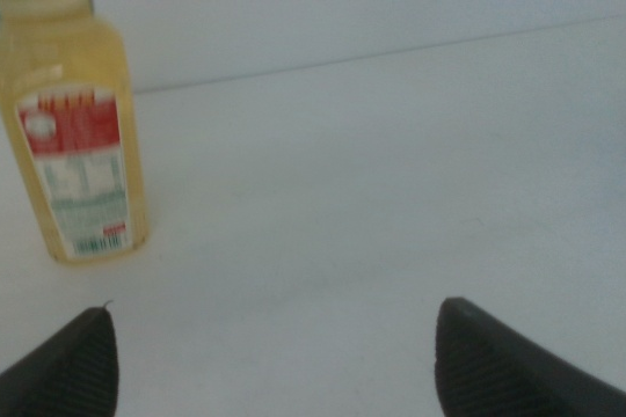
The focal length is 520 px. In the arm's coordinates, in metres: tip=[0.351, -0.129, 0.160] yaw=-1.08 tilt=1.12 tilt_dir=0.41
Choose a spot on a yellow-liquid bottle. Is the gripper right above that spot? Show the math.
Yellow-liquid bottle: pixel (53, 52)
Going straight down, the gripper lands: below the picture
Offset right in the picture: about -0.084 m
Offset up in the picture: about 0.141 m
Picture right, in the arm's axes = (cos(yaw), sin(yaw)) = (cos(-1.08), sin(-1.08)) = (0.471, -0.882)
Picture up, in the arm's axes = (-sin(yaw), cos(yaw)) = (0.882, 0.471)
Move = offset right * picture right + offset up * picture up = -0.084 * (0.471, -0.882) + 0.141 * (0.882, 0.471) = (0.085, 0.140) m
New position = tip + move = (0.351, -0.129) + (0.085, 0.140) = (0.436, 0.011) m
Distance to move = sqrt(0.085^2 + 0.140^2) = 0.164 m
Lined up (within 0.02 m)? 0.164 >= 0.02, so no
